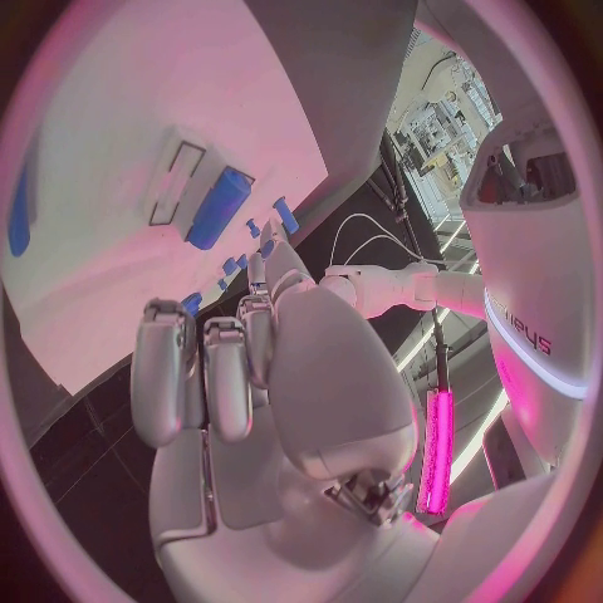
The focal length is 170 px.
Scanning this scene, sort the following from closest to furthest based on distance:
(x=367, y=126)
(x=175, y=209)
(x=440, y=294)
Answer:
(x=175, y=209), (x=367, y=126), (x=440, y=294)

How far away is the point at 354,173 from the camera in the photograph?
1.316ft

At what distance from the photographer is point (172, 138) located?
0.063 meters

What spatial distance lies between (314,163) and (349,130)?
6.9 cm

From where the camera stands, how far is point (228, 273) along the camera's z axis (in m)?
0.274

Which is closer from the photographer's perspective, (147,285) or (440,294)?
(147,285)

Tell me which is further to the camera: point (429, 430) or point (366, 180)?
point (366, 180)

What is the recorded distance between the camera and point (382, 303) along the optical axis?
421mm

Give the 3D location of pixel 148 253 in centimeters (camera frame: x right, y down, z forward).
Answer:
(-13.4, -3.5, 11.8)

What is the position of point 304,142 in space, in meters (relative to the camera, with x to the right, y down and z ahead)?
(0.010, -0.143, 0.160)

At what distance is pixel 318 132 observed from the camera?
0.523 feet

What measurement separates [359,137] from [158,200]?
1.006 ft

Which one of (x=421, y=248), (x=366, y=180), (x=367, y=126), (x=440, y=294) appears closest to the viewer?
(x=367, y=126)

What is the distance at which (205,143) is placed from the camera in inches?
3.27

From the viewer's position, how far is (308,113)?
124mm

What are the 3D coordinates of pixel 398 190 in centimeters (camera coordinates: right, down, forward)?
(42.7, -36.6, 56.8)

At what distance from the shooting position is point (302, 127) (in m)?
0.136

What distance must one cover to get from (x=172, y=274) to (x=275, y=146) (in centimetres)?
17.0

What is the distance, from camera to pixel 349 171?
1.184ft

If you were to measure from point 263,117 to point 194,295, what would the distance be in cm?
26.9

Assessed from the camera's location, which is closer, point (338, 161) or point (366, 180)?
point (338, 161)

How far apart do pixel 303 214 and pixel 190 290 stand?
292 millimetres

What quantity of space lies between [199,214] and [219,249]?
0.380 ft
